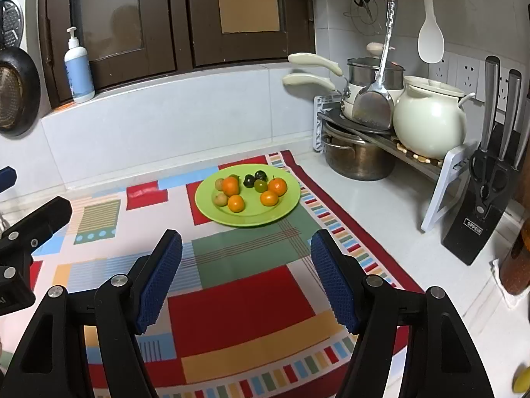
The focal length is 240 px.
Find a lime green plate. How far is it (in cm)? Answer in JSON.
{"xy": [282, 208], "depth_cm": 44.7}
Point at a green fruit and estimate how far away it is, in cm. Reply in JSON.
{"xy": [260, 187], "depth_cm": 50.9}
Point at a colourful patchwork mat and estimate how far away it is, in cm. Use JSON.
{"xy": [243, 297], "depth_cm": 30.3}
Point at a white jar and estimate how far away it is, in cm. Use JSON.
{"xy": [428, 120], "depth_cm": 30.1}
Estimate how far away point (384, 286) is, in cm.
6.9
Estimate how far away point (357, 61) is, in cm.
46.5
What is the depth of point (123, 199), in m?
0.53
